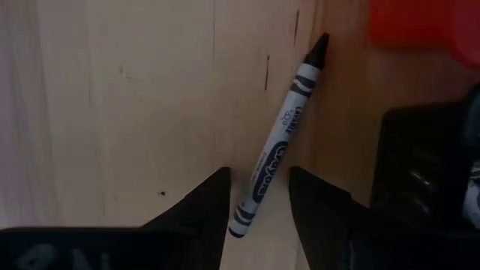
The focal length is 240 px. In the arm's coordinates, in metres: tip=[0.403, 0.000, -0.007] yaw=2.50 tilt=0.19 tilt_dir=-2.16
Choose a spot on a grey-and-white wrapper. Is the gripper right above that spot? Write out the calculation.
Grey-and-white wrapper: pixel (285, 127)
Where the gripper would land: (264, 179)
Error right in the picture ≈ 0.008 m
Error up in the picture ≈ 0.025 m
Picture right, in the arm's axes = (cos(yaw), sin(yaw)) = (cos(2.50), sin(2.50)) = (-0.801, 0.598)
Picture up, in the arm's axes = (-sin(yaw), cos(yaw)) = (-0.598, -0.801)
Move = error right * picture right + error up * picture up = 0.008 * (-0.801, 0.598) + 0.025 * (-0.598, -0.801) = (-0.021, -0.015) m
New position = tip + move = (0.403, 0.000) + (-0.021, -0.015) = (0.382, -0.015) m
Distance to move = sqrt((-0.021)^2 + (-0.015)^2) = 0.026 m
Lined up (within 0.02 m)? 0.026 >= 0.02, so no
